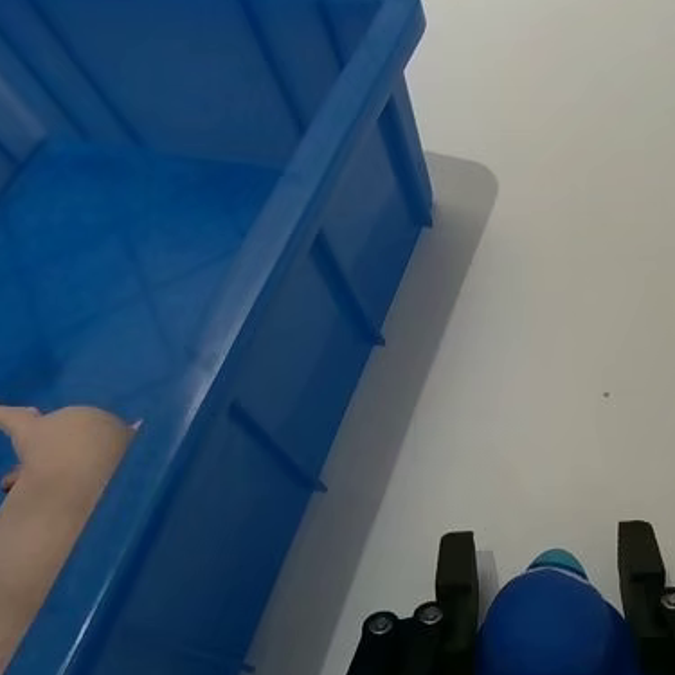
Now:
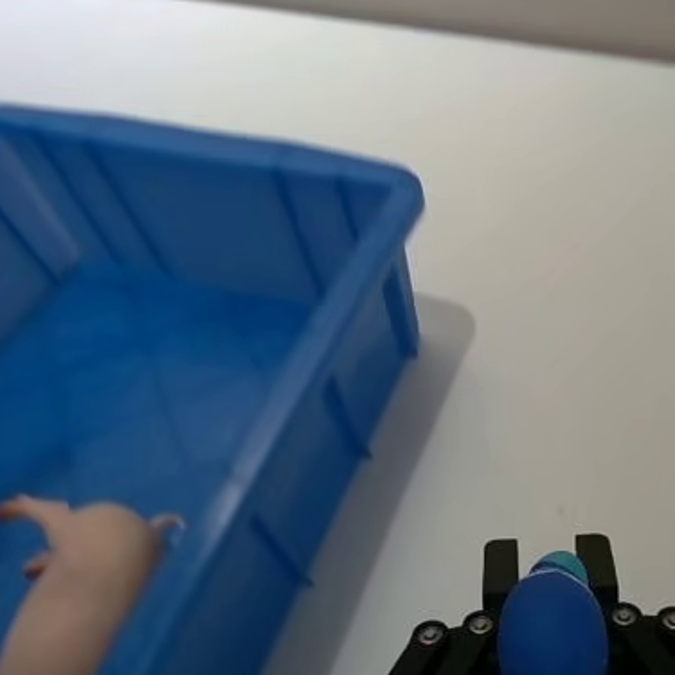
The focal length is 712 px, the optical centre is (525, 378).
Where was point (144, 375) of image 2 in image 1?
[124, 263]
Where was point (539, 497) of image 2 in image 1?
[583, 380]
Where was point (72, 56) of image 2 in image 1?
out of view
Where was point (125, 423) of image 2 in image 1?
[105, 319]
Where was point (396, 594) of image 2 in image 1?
[422, 497]
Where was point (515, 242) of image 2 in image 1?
[541, 87]
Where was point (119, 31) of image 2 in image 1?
out of view
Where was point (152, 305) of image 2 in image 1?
[127, 184]
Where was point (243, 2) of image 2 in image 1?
out of view
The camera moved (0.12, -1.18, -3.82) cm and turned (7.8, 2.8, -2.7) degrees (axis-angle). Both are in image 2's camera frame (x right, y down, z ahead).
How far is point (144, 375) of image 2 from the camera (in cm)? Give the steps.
Same point in image 1: (124, 263)
Lens distortion: small
Corrected for the turn = (124, 263) rotated by (-7.8, -2.8, 2.7) degrees = (87, 339)
Parallax in x = 87 - 144 = -57 px
Pixels from centre = 87 - 525 = -438 px
Depth = (focal length * move right - pixels from centre * move ahead) / parallax = (712 * 0.12 - (-438) * (-3.82)) / (-57) = (85.44 - 1673.16) / (-57) = -1587.72 / (-57) = 27.9 cm
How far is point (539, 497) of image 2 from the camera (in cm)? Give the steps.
Same point in image 1: (583, 380)
Lens distortion: small
Corrected for the turn = (583, 380) rotated by (-7.8, -2.8, 2.7) degrees = (546, 479)
Parallax in y = 479 - 497 = -18 px
Pixels from centre = 479 - 378 = 101 px
Depth = (focal length * move down - pixels from centre * move ahead) / parallax = (712 * (-1.18) - 101 * (-3.82)) / (-18) = (-840.16 - (-385.82)) / (-18) = -454.34 / (-18) = 25.2 cm
